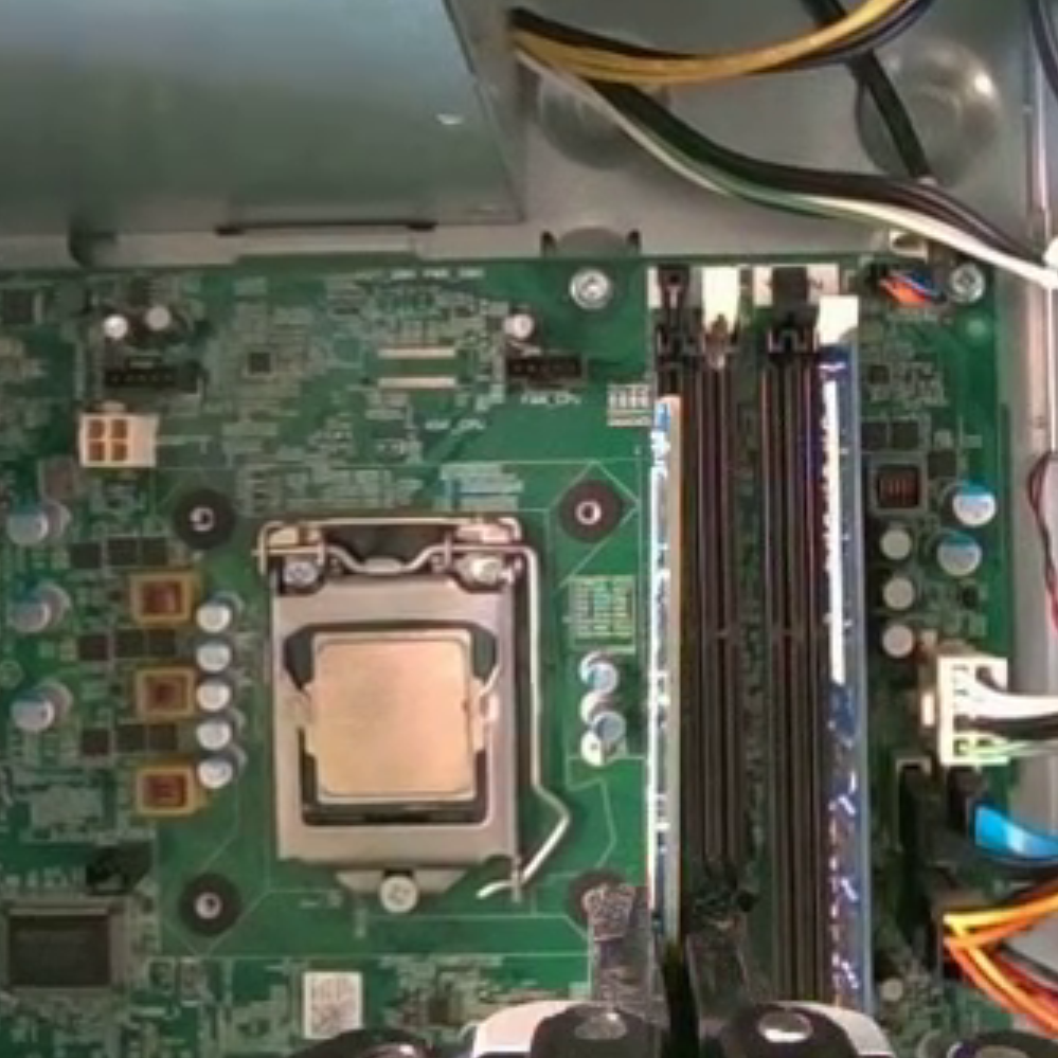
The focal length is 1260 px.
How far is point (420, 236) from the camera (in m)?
0.257
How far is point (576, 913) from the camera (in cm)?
24.6
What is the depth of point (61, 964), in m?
0.245
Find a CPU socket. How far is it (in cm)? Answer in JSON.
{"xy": [398, 617], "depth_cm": 24.3}
